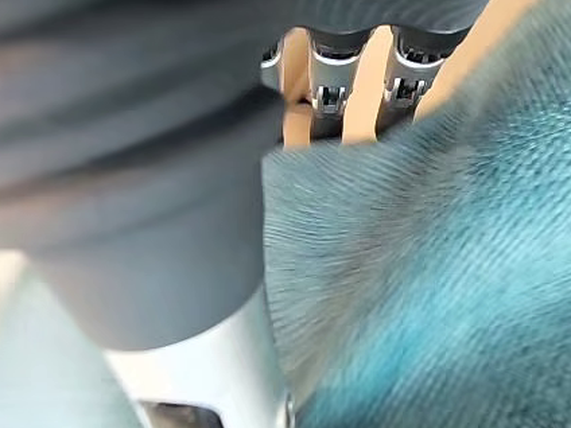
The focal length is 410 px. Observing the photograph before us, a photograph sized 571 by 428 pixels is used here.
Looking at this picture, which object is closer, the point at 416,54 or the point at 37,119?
the point at 37,119

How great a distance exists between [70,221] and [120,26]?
0.089 feet

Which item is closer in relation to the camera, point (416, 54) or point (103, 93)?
point (103, 93)

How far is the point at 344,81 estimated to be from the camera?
0.10 meters

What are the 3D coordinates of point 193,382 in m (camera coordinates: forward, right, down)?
(0.071, -0.015, 0.028)

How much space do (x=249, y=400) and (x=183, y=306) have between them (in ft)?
0.07

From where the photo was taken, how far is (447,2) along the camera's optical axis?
75mm

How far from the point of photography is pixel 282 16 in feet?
0.21

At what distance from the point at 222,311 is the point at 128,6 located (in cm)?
4.7

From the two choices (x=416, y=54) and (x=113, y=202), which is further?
(x=416, y=54)

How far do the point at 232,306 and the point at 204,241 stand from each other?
0.01 m

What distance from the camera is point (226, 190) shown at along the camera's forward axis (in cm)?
6.4

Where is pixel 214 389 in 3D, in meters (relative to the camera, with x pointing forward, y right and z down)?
(0.073, -0.012, 0.030)

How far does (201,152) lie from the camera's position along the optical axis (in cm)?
6.0

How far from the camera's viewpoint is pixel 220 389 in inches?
2.88

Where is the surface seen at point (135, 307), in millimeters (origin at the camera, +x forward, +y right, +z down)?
(66, -23, 14)

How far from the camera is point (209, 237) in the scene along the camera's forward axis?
0.214 ft

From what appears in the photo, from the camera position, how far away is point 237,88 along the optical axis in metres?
0.06

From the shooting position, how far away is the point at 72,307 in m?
0.07

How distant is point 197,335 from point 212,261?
0.01 metres
